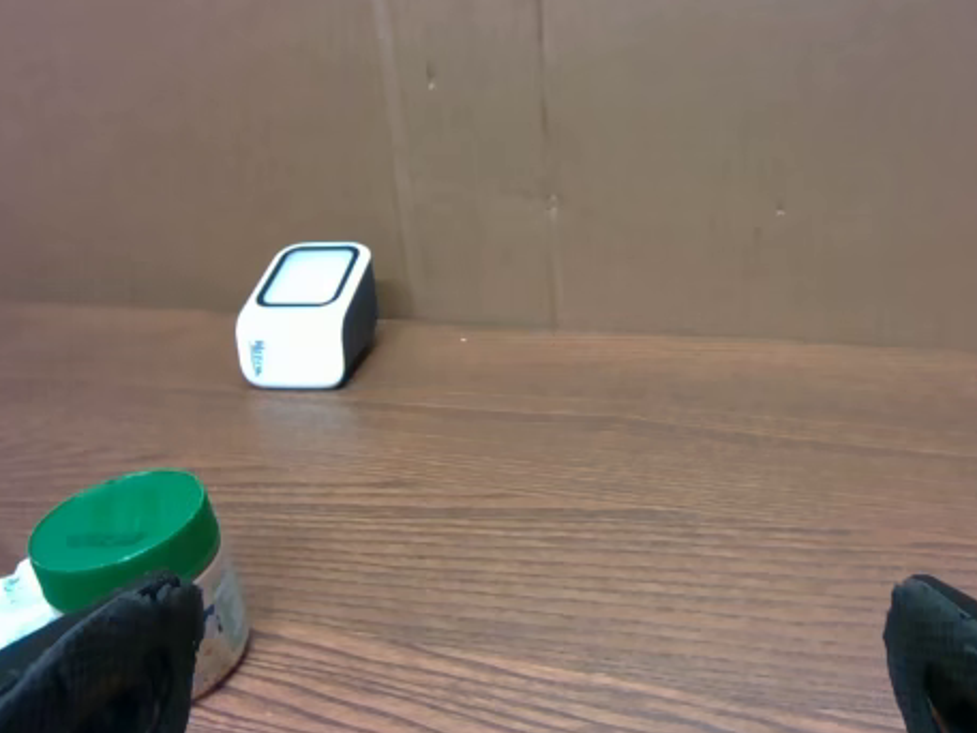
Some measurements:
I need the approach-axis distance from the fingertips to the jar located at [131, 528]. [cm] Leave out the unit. 15.1
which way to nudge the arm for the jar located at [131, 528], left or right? left
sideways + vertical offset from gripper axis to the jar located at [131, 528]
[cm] 17.3 left, 10.9 down
